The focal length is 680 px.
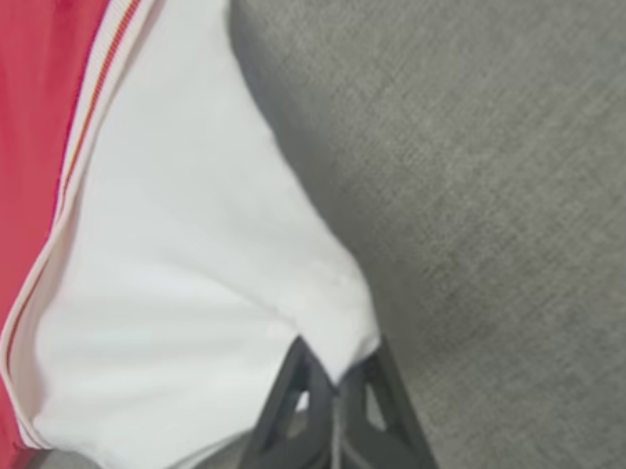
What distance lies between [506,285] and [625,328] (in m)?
0.018

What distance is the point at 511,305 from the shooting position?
10.1 centimetres

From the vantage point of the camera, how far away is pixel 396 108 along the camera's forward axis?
11.7 centimetres

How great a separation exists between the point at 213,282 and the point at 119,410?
50 millimetres

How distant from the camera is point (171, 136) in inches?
5.94

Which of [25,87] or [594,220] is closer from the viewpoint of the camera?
[594,220]

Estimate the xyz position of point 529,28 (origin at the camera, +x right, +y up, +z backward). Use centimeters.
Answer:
(3.2, 3.0, -9.8)

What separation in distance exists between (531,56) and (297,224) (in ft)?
0.164

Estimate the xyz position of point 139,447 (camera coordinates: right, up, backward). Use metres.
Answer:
(-0.040, -0.050, -0.160)

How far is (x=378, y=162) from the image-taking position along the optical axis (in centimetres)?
12.1

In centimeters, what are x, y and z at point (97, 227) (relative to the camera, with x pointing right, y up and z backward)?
(-5.3, 0.2, -17.1)

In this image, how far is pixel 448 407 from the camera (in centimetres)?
11.0

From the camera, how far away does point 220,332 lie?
0.140 metres

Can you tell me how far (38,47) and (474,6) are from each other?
14.1 cm

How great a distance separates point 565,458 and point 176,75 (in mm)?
109

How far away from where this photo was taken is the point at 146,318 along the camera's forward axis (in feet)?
0.523

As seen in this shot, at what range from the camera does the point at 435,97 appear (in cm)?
11.1

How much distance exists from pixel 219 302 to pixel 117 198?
44 millimetres

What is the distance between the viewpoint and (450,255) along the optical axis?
109 millimetres
